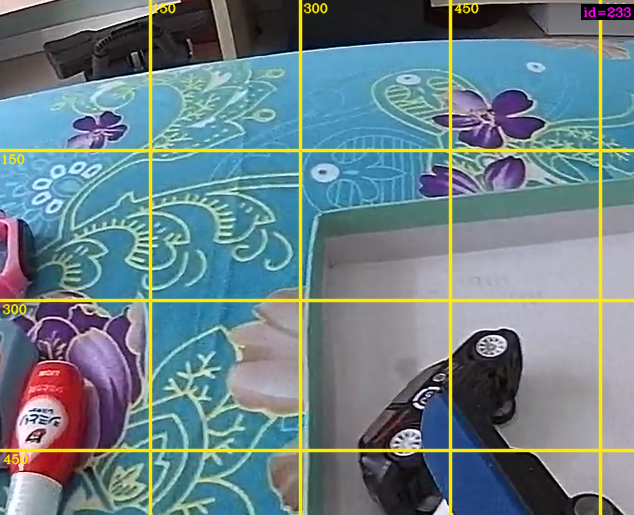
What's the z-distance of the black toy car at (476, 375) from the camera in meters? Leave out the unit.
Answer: 0.177
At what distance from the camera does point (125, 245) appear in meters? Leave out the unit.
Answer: 0.280
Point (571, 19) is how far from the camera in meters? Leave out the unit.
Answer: 1.290
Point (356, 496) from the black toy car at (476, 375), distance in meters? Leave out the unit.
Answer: 0.056
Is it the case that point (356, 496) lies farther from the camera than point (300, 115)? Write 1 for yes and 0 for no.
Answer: 0
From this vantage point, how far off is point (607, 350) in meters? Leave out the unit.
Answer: 0.211
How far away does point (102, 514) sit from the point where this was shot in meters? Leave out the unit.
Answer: 0.182
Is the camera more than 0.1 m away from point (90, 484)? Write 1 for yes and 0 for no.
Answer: 1
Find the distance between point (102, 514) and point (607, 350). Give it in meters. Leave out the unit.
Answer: 0.203
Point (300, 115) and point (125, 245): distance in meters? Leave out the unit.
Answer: 0.133
